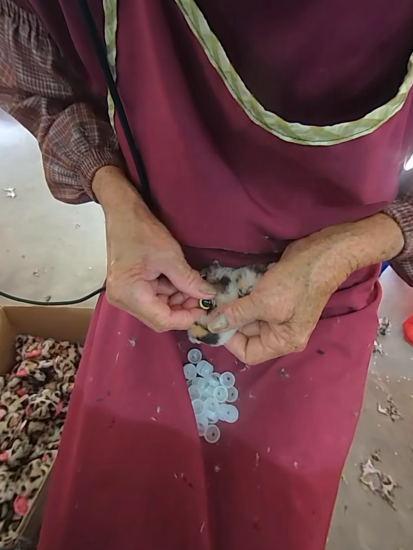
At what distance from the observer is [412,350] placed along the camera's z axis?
2.905ft

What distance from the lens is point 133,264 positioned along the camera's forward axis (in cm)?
21.3

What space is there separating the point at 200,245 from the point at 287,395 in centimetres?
17.0

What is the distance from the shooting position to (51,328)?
863 mm

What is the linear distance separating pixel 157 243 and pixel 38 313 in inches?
31.43

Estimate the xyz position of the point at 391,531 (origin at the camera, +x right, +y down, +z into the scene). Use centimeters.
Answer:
(45.1, 62.5, 65.0)

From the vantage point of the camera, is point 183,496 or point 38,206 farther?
point 38,206

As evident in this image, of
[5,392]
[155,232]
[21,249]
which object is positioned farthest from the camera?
[21,249]

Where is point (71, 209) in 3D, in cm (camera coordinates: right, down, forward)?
(-68.3, -33.1, 135.1)

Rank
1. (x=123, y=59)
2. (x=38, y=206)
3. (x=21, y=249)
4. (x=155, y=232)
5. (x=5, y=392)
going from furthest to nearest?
(x=38, y=206), (x=21, y=249), (x=5, y=392), (x=155, y=232), (x=123, y=59)

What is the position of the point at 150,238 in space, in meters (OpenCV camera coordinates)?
(-0.046, -0.030, 0.219)

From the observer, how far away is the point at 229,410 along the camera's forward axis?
0.28m

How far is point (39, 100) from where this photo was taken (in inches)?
10.25

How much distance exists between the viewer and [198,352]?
1.054ft

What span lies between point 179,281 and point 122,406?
0.15m

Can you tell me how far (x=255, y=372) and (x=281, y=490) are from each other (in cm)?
10.1

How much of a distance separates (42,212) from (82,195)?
1299 millimetres

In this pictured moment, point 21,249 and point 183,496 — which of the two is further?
point 21,249

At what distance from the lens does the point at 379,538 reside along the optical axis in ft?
2.12

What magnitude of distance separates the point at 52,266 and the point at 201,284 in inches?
46.09

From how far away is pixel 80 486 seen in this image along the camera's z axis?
243 mm

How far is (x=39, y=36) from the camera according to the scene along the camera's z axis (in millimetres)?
222
